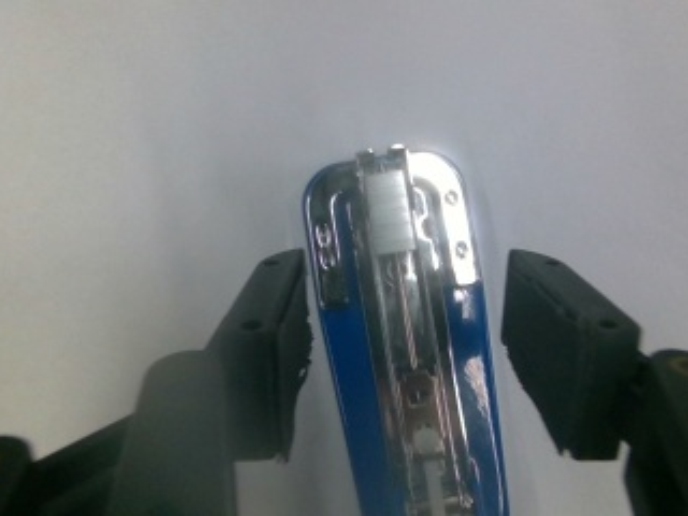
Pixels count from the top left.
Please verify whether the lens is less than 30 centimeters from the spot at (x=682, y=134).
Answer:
yes
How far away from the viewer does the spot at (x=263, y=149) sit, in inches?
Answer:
About 7 inches.
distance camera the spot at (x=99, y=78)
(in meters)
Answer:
Its depth is about 0.18 meters.
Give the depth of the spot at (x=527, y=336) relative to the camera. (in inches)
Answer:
I'd say 3 inches.
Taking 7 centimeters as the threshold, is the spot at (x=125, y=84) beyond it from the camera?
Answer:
yes
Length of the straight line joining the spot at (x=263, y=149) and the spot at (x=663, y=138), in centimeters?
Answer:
~15 centimeters
